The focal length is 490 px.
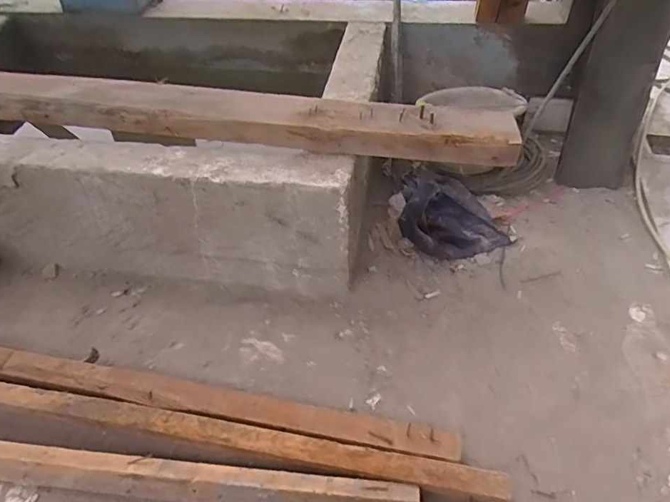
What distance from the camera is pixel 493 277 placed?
1.08m

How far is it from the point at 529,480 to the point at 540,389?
0.17 metres

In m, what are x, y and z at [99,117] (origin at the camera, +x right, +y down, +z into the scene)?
(-0.470, -0.267, 0.963)

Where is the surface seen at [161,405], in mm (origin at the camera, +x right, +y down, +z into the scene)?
(-303, 270, 848)

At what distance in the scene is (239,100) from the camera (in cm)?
94.4

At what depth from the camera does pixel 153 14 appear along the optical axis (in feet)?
4.36

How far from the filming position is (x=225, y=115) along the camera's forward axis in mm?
933

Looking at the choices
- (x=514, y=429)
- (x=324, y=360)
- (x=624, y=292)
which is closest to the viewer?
(x=514, y=429)

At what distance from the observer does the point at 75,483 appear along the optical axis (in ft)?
2.53

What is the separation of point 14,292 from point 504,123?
1104mm

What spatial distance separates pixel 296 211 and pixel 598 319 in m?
0.64

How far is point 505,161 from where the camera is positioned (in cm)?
85.2

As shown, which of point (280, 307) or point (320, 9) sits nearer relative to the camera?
point (280, 307)

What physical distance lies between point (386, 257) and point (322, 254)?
22.9 cm

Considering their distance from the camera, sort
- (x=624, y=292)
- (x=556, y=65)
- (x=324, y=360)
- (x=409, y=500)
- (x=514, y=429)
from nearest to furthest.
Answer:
1. (x=409, y=500)
2. (x=514, y=429)
3. (x=324, y=360)
4. (x=624, y=292)
5. (x=556, y=65)

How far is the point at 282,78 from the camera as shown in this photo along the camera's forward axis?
1.42 m

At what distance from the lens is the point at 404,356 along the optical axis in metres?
0.94

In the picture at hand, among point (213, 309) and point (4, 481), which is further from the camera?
point (213, 309)

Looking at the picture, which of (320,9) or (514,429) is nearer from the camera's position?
(514,429)

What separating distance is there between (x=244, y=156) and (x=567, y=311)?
713mm

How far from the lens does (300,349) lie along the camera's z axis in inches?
38.06

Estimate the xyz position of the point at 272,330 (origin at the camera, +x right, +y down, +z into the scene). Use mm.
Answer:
(-129, 162, 1002)

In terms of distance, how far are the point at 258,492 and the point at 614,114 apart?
116.3 cm
